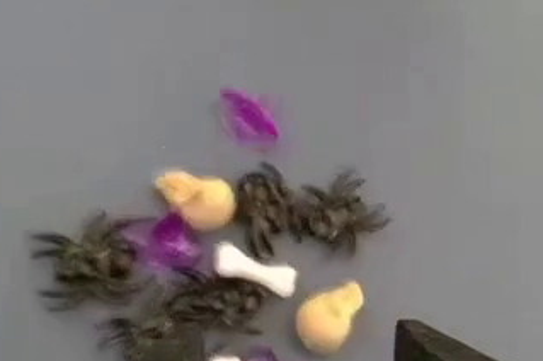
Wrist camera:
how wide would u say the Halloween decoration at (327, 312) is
1.5 centimetres
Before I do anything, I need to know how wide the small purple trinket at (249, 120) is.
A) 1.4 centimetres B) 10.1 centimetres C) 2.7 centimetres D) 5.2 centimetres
A) 1.4 centimetres
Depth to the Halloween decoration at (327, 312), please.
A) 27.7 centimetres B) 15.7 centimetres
B) 15.7 centimetres
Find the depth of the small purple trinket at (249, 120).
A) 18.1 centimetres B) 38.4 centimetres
A) 18.1 centimetres
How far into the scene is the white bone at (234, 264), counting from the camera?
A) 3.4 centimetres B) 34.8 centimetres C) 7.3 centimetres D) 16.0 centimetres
D) 16.0 centimetres
